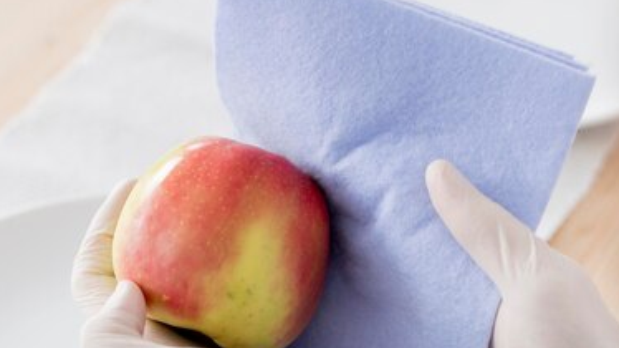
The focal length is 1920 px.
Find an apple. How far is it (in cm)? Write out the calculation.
Location: (225, 244)
Edges: (144, 174), (310, 315)
Size in the image = √((310 - 144)² + (315 - 174)²) = 218 px
Real size ≈ 7.9 cm
Depth = focal length × real size / size in the image = 1920 × 7.9 / 218 = 69.6 cm
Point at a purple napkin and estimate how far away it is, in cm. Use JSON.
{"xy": [371, 179], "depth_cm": 69.5}
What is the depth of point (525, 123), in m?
0.657
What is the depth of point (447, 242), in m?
0.693
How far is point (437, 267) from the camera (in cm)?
69.9
